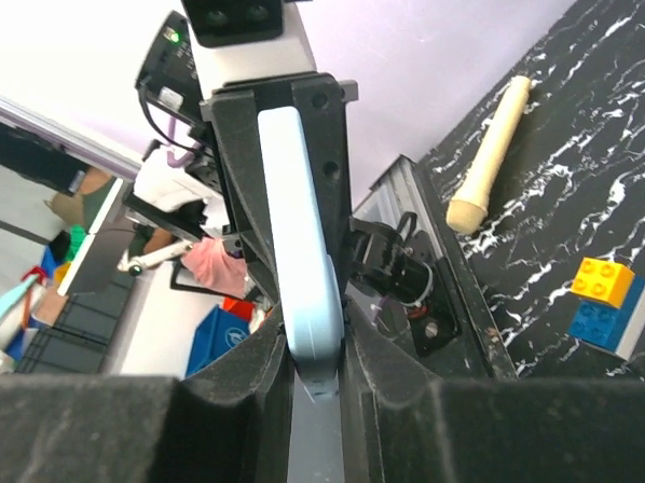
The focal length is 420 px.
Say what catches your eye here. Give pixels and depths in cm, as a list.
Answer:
- cream stick (489, 152): 55.7 cm
- bricks (611, 298): 32.4 cm

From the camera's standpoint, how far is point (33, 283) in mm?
2297

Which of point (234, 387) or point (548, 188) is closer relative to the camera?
point (234, 387)

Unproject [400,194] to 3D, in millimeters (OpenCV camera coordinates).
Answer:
(142, -85, 769)

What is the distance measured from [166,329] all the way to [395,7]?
7.914ft

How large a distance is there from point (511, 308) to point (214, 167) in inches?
13.56

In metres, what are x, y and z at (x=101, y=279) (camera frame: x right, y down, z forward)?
(-0.523, 0.091, 0.995)

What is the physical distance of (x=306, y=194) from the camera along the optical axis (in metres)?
0.111

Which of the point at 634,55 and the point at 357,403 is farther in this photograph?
the point at 634,55

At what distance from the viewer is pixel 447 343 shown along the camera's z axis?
520 millimetres

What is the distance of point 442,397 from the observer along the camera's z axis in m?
0.037

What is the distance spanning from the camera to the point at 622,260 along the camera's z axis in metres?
0.383

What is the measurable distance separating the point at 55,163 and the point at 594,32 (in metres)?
0.928

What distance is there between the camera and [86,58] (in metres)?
0.674

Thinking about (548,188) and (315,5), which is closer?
(548,188)

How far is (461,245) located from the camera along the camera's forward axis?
1.882 feet

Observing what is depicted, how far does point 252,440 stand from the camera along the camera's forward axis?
0.194 feet

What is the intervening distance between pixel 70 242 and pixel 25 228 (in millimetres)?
360
